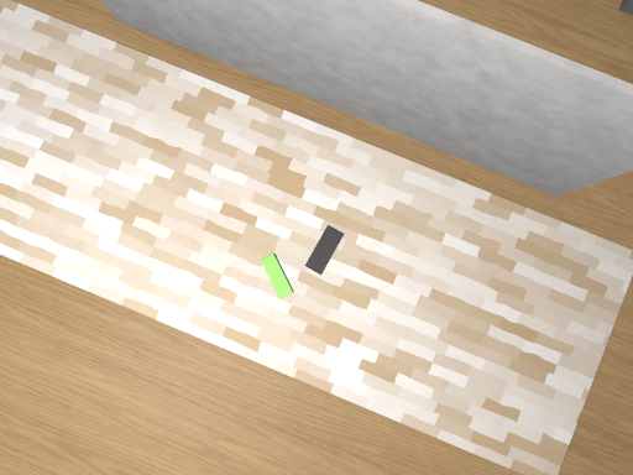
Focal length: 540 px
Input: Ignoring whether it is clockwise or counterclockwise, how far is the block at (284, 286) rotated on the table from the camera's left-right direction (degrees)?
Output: 63 degrees
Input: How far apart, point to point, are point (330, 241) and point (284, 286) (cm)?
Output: 14.0 cm
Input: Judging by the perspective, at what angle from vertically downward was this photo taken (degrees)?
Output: 4 degrees
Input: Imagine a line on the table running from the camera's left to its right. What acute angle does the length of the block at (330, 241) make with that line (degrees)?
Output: 61 degrees
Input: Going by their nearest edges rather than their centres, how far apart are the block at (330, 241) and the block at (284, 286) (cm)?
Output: 4.7 cm
